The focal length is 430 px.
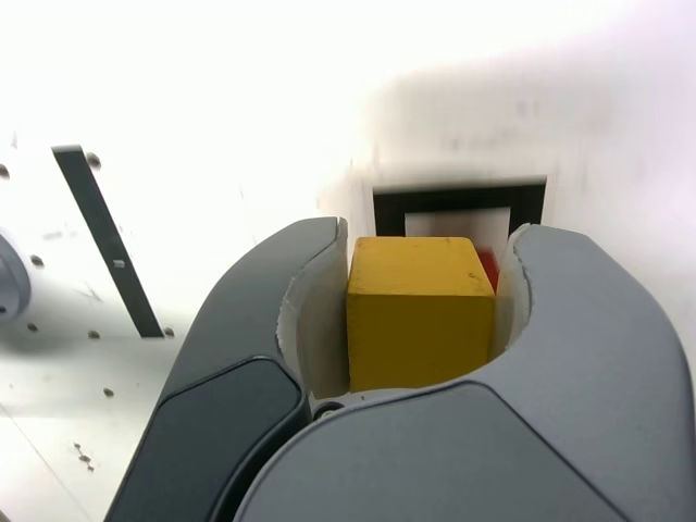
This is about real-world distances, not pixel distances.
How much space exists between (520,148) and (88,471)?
1.656 ft

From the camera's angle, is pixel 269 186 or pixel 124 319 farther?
pixel 124 319

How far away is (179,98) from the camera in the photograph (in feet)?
0.761

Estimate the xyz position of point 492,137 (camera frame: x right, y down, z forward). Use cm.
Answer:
(7.9, -6.7, 22.8)

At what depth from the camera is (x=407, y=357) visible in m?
0.119

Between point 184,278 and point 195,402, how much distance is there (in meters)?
0.244

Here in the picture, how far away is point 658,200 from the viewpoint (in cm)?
23.7

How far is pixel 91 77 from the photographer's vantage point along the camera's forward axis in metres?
0.230

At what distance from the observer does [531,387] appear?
60 millimetres

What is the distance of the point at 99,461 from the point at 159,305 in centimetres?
23.6

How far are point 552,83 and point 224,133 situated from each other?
0.576ft

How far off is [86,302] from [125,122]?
150 millimetres

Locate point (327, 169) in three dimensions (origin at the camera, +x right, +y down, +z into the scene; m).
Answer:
(-0.010, -0.053, 0.245)

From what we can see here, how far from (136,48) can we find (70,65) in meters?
0.041

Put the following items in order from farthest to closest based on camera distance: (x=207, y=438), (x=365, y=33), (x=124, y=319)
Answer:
1. (x=124, y=319)
2. (x=365, y=33)
3. (x=207, y=438)

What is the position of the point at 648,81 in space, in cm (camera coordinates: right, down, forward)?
(14.9, -8.9, 20.7)

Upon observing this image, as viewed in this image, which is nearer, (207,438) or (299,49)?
(207,438)

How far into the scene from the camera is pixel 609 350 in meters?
0.065

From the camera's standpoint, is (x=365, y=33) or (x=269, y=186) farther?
(x=269, y=186)

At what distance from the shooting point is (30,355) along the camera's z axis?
352 mm

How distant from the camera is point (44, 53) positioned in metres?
0.226

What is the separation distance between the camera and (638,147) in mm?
223

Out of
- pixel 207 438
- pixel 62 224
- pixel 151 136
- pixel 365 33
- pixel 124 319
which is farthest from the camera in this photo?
pixel 124 319
